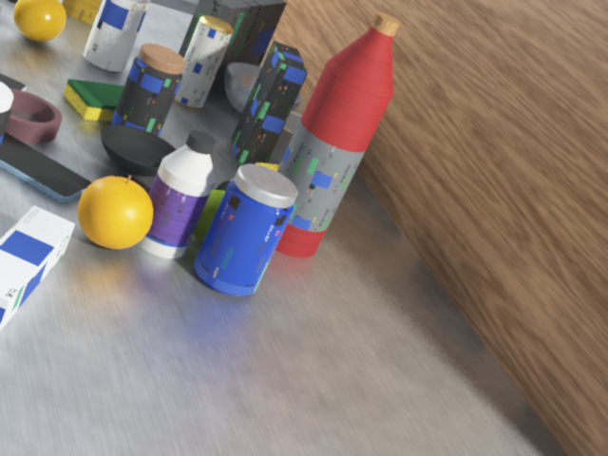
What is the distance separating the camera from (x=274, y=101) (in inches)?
57.84

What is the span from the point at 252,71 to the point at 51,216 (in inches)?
28.19

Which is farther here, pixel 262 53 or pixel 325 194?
pixel 262 53

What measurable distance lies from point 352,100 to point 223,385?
0.390m

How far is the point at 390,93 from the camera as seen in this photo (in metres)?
1.267

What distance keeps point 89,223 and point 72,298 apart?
4.17 inches

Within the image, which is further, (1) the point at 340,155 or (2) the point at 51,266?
(1) the point at 340,155

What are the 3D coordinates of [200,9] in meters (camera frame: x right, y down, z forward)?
(-0.157, -0.332, 1.638)

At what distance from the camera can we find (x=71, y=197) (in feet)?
3.998

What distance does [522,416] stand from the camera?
1229 millimetres

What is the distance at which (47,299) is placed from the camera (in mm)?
1038

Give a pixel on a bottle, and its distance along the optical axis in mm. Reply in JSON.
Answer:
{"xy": [336, 133], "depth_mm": 1264}

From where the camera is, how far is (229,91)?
5.476 feet

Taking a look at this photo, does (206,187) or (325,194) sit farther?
(325,194)

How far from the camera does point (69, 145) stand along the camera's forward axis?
134.6 cm

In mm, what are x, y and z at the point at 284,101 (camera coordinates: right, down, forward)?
(-27, -174, 1472)

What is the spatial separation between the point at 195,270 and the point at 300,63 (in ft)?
1.334

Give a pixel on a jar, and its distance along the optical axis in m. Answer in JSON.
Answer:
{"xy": [245, 230], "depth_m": 1.146}

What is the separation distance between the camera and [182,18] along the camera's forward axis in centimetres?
200.3
